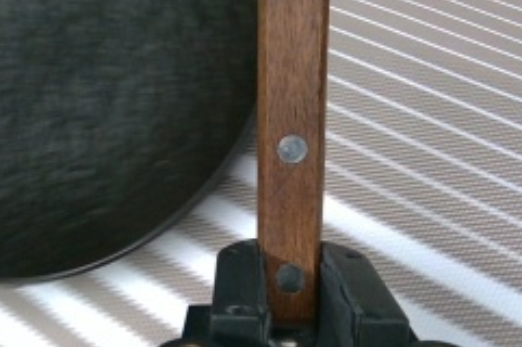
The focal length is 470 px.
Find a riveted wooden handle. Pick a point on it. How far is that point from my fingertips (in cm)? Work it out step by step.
Where the fingertips would meet: at (279, 272), depth ≈ 11.2 cm
Riveted wooden handle: at (284, 50), depth ≈ 8.3 cm
Ahead = object depth − fingertip depth = 8.3 − 11.2 = -2.9 cm
Right of the fingertips ≈ -0.1 cm
Down from the fingertips ≈ -4.1 cm
Total distance = √(ahead² + right² + down²) = √((-2.9)² + (-0.1)² + (-4.1)²) = 5.0 cm
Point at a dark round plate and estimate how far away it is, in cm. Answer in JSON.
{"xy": [55, 98], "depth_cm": 22.4}
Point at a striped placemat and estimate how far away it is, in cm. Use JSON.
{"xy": [501, 98], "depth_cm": 19.6}
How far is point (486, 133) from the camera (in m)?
0.192
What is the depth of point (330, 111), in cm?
20.7
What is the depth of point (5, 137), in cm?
22.3
